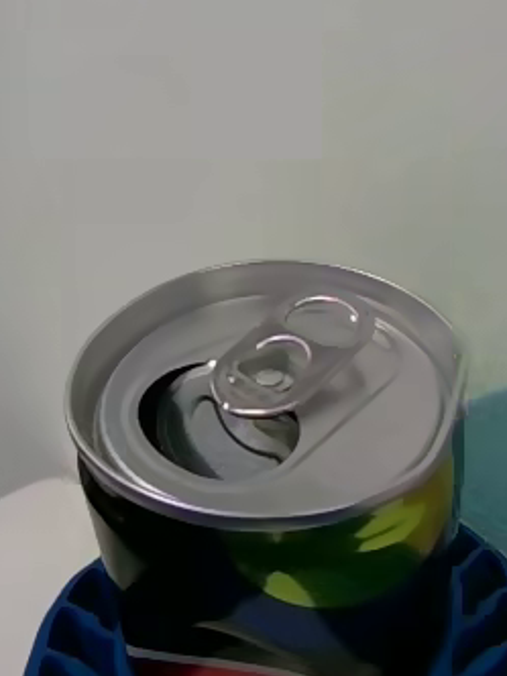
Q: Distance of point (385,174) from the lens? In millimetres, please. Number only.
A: 432
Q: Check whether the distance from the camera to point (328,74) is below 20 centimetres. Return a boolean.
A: false
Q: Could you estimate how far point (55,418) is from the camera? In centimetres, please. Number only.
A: 85
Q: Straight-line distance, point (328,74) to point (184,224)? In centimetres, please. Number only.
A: 18
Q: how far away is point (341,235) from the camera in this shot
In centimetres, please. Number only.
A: 47
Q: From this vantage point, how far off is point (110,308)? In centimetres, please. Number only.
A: 70
